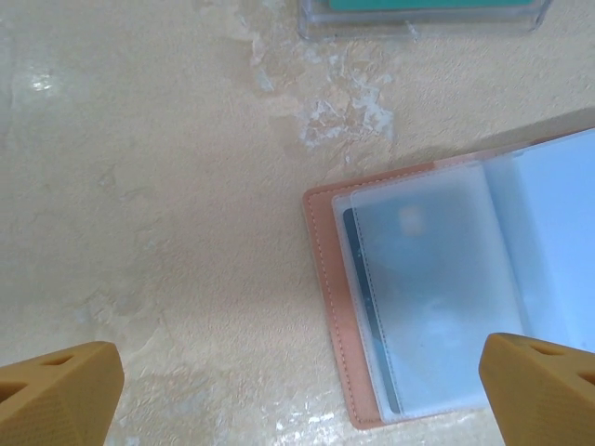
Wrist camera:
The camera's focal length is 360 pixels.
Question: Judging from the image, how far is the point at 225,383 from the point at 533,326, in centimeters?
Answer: Best guess: 13 cm.

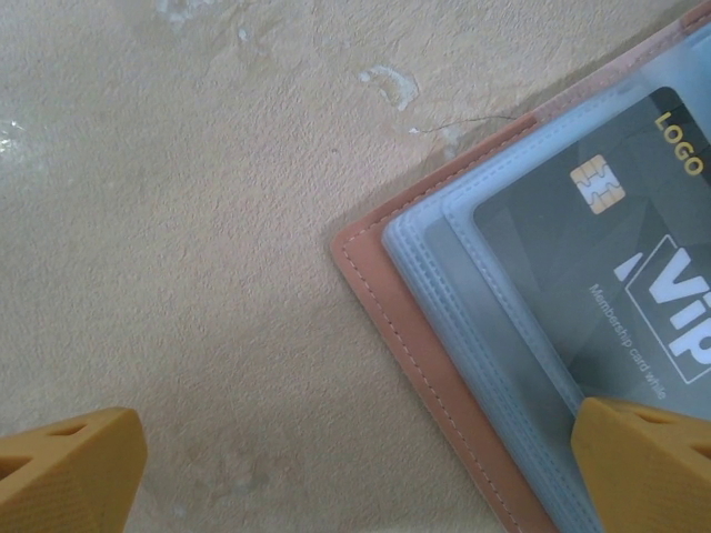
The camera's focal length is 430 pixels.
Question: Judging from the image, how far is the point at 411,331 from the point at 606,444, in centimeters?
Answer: Best guess: 4 cm.

